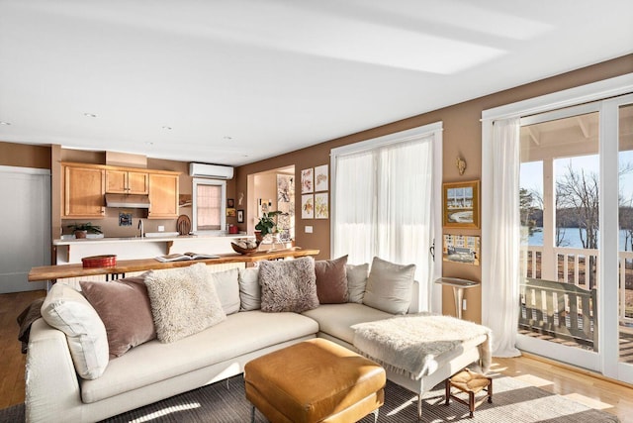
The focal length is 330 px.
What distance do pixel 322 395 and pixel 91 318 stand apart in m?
1.47

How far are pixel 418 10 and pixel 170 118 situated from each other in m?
3.29

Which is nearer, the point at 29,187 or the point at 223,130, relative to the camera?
the point at 223,130

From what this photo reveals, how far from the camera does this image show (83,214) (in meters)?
5.98

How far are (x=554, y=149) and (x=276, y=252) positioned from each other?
10.4 feet

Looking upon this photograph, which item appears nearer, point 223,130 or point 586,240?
point 586,240

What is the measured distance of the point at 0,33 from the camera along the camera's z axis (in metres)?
2.17

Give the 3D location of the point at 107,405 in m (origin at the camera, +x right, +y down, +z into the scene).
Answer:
(-1.23, 1.14, 1.93)

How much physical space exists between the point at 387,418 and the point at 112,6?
3040mm

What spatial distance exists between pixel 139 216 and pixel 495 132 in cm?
660

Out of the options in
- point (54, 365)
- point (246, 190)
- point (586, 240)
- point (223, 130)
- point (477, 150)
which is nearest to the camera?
point (54, 365)

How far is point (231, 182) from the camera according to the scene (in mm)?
8242

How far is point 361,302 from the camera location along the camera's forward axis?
346 cm

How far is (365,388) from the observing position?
1.91m

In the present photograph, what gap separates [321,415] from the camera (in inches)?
67.3

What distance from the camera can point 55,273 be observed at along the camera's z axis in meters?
2.75

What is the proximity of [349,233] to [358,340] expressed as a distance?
102 inches

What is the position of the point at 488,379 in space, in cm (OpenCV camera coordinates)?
(118, 115, 226)

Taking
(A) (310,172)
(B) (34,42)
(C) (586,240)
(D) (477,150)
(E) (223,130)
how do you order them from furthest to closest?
(A) (310,172)
(E) (223,130)
(D) (477,150)
(C) (586,240)
(B) (34,42)

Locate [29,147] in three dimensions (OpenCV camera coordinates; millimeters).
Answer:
(-5034, -1126, 5762)

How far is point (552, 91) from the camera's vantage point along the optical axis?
2.93 meters

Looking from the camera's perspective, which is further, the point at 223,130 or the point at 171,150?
the point at 171,150

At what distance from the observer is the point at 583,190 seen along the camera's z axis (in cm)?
293
